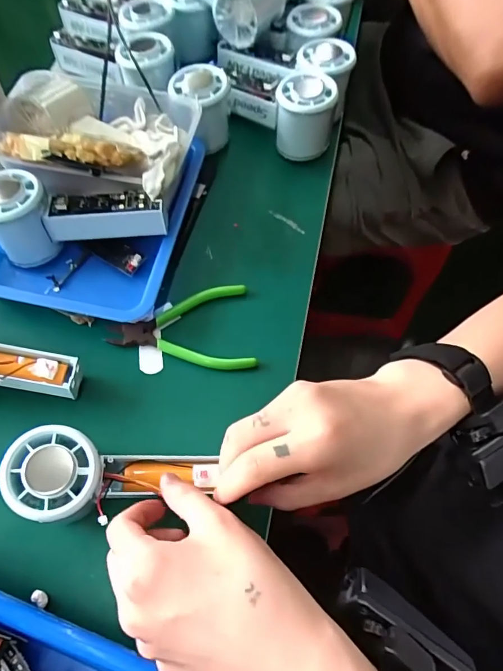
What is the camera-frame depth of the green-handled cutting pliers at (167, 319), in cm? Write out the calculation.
Edges: (106, 339), (258, 366)
Real size across the view ≈ 13.0 cm
Apparent size = √((258 − 106)² + (366 − 339)²) = 154 px
Focal length ≈ 430 px
Depth = focal length × real size ÷ apparent size = 430 × 13.0 ÷ 154 = 36.3 cm
